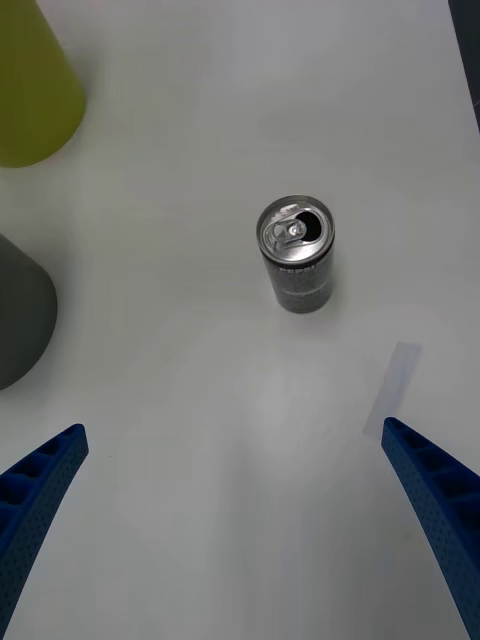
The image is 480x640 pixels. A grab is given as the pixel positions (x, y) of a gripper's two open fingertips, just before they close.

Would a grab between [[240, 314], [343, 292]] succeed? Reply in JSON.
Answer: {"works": false, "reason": "slips"}

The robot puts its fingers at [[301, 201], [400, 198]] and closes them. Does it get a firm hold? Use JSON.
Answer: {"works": false, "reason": "slips"}

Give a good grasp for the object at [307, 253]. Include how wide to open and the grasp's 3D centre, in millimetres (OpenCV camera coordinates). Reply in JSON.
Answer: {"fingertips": [[248, 258], [349, 240]], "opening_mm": 74, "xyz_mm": [44, -53, 289]}

